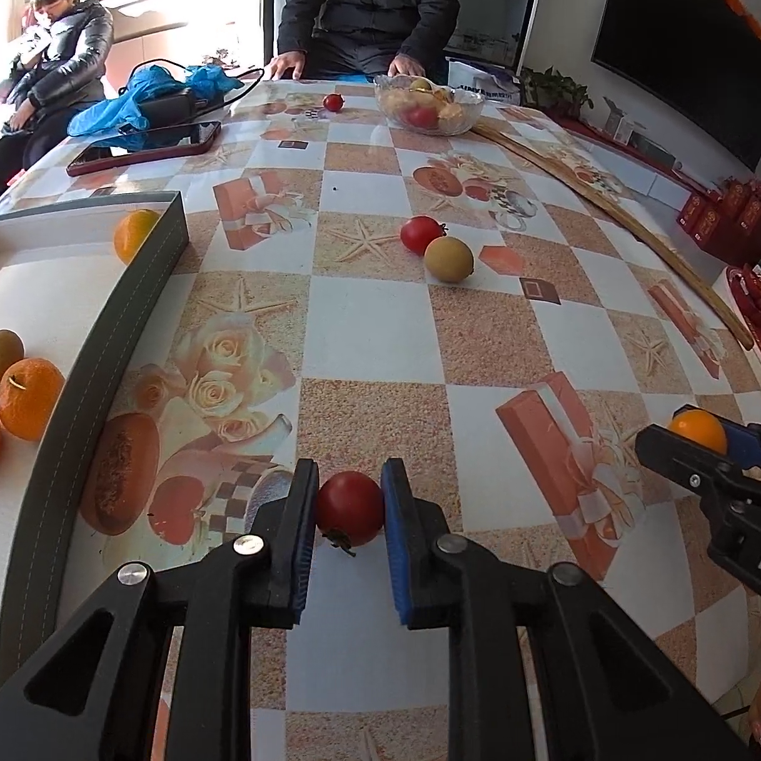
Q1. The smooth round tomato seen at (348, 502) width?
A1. That'd be about 0.021 metres.

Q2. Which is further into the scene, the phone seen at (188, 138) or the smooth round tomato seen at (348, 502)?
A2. The phone, I'd say.

